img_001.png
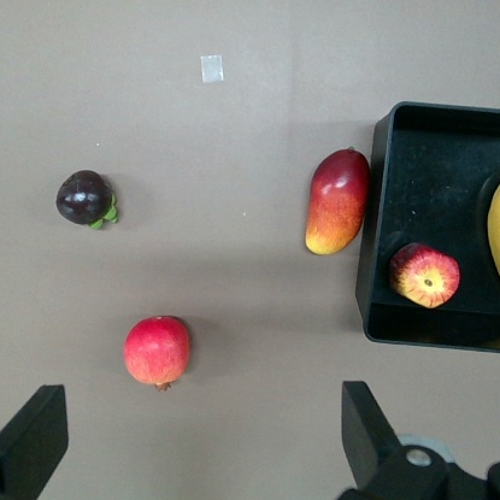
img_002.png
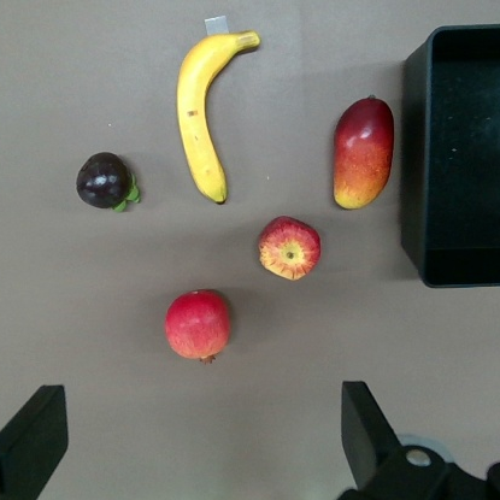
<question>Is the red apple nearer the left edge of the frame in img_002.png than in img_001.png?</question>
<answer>yes</answer>
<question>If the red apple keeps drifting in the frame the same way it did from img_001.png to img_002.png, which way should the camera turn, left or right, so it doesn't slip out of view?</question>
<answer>left</answer>
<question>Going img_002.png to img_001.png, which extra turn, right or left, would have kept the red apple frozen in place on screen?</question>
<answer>right</answer>
